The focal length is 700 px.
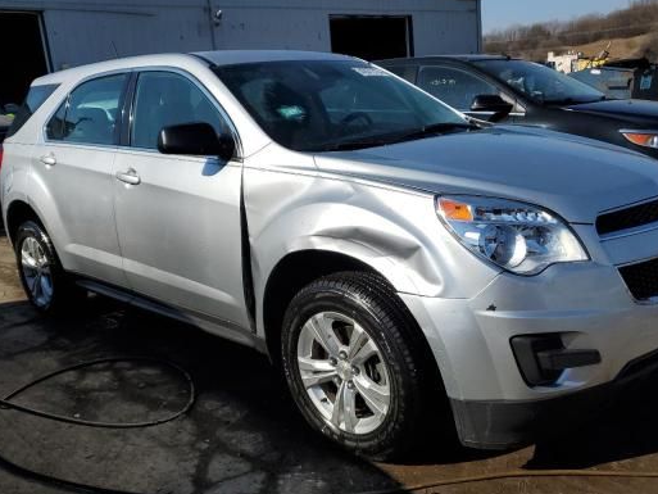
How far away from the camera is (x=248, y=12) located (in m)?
19.4

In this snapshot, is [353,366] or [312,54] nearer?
[353,366]

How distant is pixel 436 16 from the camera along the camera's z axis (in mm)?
24841

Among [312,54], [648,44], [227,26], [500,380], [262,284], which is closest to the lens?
[500,380]

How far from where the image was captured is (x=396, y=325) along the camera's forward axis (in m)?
2.53

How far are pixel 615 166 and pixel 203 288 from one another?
6.38 ft

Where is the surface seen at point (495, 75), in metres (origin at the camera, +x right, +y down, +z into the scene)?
(1.52, -1.56, 6.42)

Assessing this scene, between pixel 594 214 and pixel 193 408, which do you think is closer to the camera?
pixel 594 214

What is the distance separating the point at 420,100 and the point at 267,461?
2.17 meters

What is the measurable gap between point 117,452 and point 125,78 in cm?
212

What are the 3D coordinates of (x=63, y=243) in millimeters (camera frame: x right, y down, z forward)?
(-1701, -24, 4480)

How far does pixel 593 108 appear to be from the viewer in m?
6.05

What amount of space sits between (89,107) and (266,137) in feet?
5.69

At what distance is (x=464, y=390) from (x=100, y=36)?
16.2 m

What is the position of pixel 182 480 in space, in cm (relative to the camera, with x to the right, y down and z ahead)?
(-59, 94, 281)

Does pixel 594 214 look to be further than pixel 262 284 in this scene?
No

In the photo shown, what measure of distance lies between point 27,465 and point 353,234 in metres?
1.73

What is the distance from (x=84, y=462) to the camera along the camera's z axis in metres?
2.99

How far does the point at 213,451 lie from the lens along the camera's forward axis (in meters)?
3.03

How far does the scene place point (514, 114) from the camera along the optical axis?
6.16 meters

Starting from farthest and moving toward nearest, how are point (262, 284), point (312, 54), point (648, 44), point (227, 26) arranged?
point (648, 44), point (227, 26), point (312, 54), point (262, 284)

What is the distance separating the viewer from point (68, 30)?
52.4 feet

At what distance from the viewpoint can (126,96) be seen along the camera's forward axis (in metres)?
3.99
